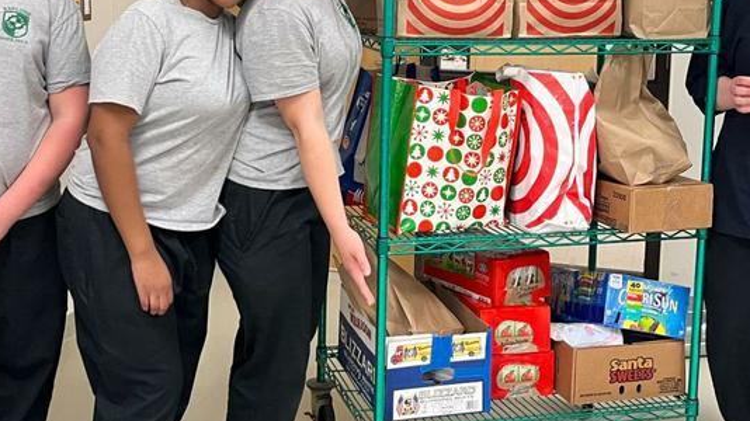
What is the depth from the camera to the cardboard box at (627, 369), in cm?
276.2
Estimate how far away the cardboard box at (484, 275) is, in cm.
274.6
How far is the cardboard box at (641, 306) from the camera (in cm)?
281.2
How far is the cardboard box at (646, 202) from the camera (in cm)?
261.9
